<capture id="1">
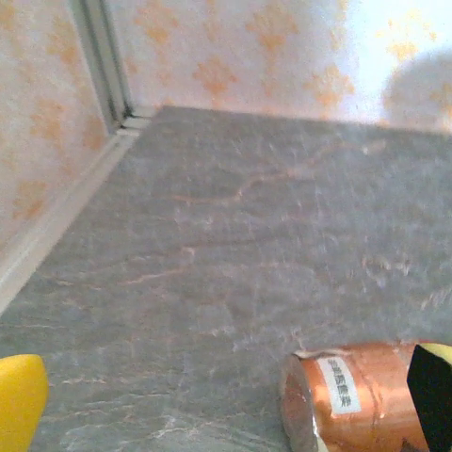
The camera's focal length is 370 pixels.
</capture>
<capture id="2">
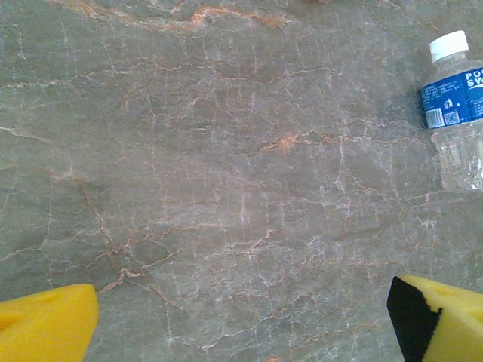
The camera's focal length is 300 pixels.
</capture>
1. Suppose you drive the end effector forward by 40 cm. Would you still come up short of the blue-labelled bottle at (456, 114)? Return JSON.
{"answer": false}
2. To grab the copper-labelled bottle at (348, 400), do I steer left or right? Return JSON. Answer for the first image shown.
{"answer": "right"}
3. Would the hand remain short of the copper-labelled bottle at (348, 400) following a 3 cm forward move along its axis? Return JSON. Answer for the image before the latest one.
{"answer": true}
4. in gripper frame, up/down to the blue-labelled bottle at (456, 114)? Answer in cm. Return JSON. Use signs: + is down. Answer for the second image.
{"down_cm": -0.6}
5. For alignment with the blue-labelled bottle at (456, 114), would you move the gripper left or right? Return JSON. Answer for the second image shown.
{"answer": "right"}
